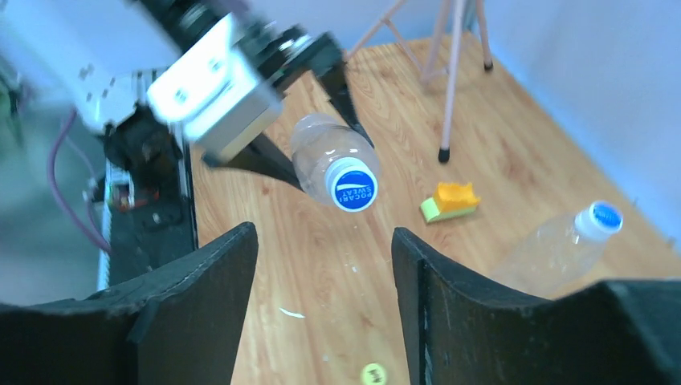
Making a collage where they overlap and the real depth order is kept, which of the white cap @ (x=351, y=180) or the yellow cap @ (x=372, y=368) goes behind? Answer: the yellow cap
If the only one of the white cap @ (x=351, y=180) and the yellow cap @ (x=372, y=368) left unmoved is the one nearest the lens, is the yellow cap @ (x=372, y=368) left unmoved? Answer: no
